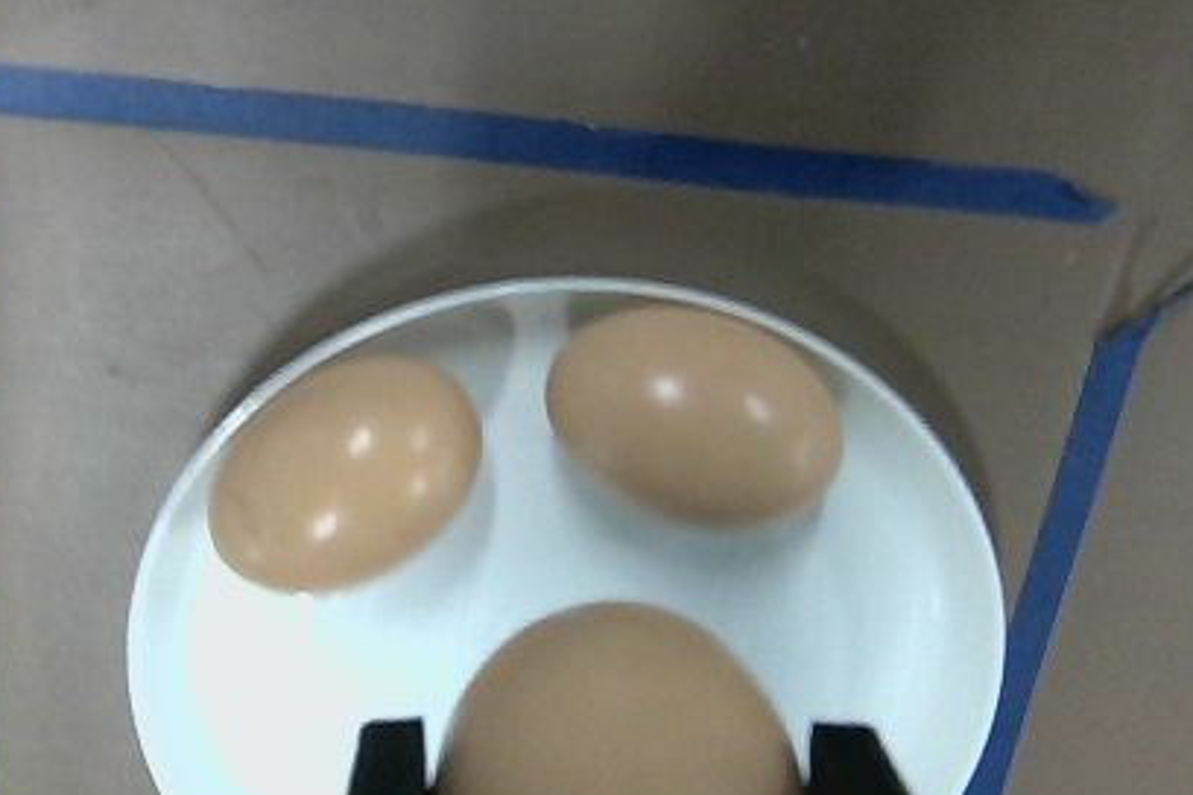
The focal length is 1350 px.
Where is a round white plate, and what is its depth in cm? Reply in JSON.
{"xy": [858, 606], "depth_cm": 29.6}
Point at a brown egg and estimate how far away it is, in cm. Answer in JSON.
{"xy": [694, 410], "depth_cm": 24.8}
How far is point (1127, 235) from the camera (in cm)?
27.2
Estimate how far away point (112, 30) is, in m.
0.258
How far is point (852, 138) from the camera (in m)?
0.265
